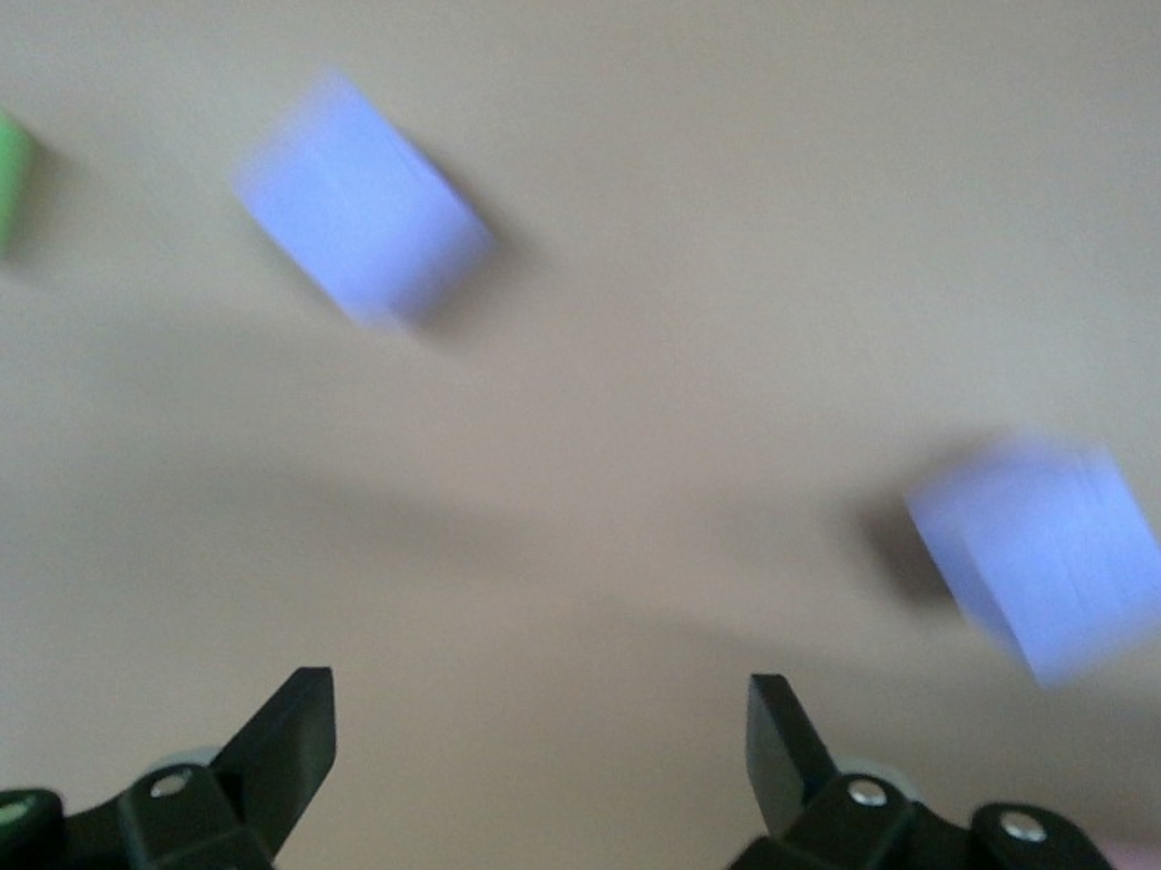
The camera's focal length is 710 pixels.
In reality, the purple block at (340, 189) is 6.1 centimeters wide.
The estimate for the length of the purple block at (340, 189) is 10.3 centimeters.
